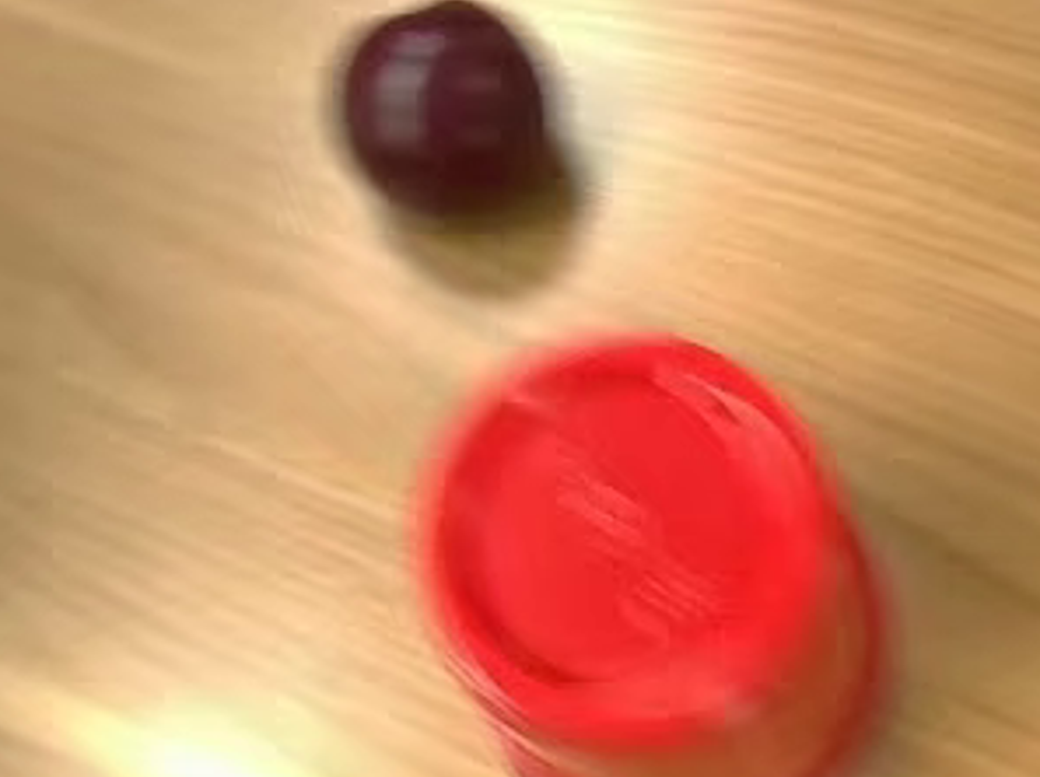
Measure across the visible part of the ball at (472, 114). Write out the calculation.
Physical span ≈ 4.9 cm
Edges: (346, 150), (548, 94)
Span in pixels = sqrt((548 - 346)^2 + (150 - 94)^2) = 210 px
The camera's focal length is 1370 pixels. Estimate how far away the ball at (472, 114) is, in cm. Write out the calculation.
Depth = focal length * physical span / span in pixels = 1370 * 4.9 / 210 = 32.0 cm
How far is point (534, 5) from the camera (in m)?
0.363
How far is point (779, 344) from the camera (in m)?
0.329
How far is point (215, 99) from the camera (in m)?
0.360
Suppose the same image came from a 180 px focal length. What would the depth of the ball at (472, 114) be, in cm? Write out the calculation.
Depth = focal length * physical span / span in pixels = 180 * 4.9 / 210 = 4.2 cm
